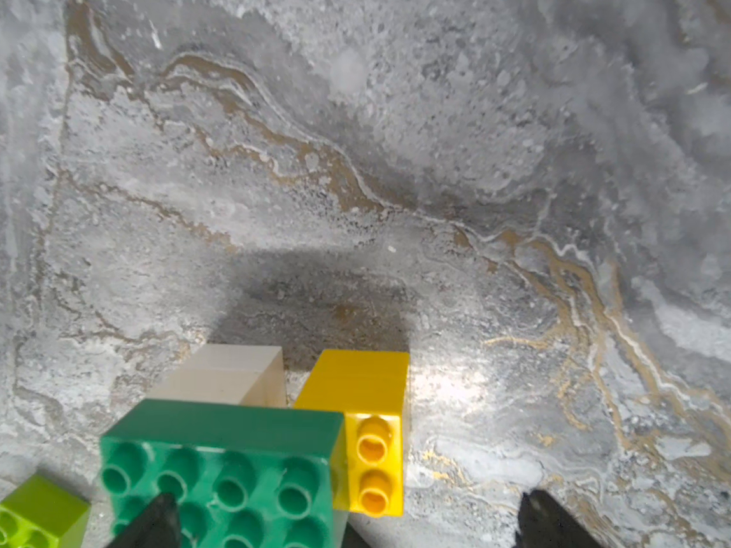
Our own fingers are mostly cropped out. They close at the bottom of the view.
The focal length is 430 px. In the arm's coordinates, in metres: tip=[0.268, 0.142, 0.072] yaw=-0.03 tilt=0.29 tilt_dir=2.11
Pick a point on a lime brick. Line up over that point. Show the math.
Lime brick: pixel (36, 533)
Spot straight below the gripper: (372, 450)
Error right in the picture ≈ -0.150 m
Error up in the picture ≈ -0.073 m
Picture right, in the arm's axes = (cos(yaw), sin(yaw)) = (cos(-0.03), sin(-0.03)) = (1.000, -0.030)
Picture up, in the arm's axes = (-sin(yaw), cos(yaw)) = (0.030, 1.000)
Move = error right × picture right + error up × picture up = -0.150 × (1.000, -0.030) + (-0.073) × (0.030, 1.000) = (-0.152, -0.068) m
New position = tip + move = (0.268, 0.142) + (-0.152, -0.068) = (0.116, 0.074) m
Distance to move = √((-0.152)² + (-0.068)²) = 0.167 m
Lined up already (within 0.02 m)? 0.167 ≥ 0.02, so no
